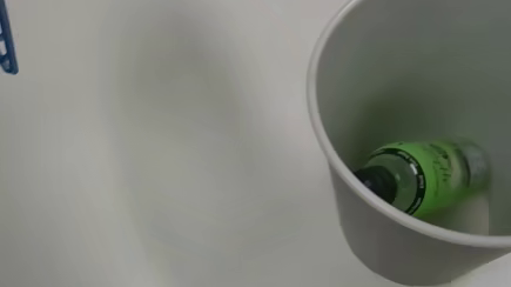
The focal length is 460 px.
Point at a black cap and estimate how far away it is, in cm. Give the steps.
Location: (381, 181)
Edge pixels: (366, 167), (395, 196)
Apparent span = √((395 - 366)² + (196 - 167)²) = 41 px
Actual span ≈ 2.9 cm
Distance from the camera = focal length · actual span / apparent span = 460 · 2.9 / 41 = 32.5 cm
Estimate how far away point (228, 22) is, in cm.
62.6
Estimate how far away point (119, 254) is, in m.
0.509
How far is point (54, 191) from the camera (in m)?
0.548
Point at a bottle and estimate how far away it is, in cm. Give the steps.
Location: (419, 179)
Edge pixels: (421, 142), (423, 214)
Apparent span = √((423 - 421)² + (214 - 142)²) = 72 px
Actual span ≈ 5.8 cm
Distance from the camera = focal length · actual span / apparent span = 460 · 5.8 / 72 = 37.1 cm
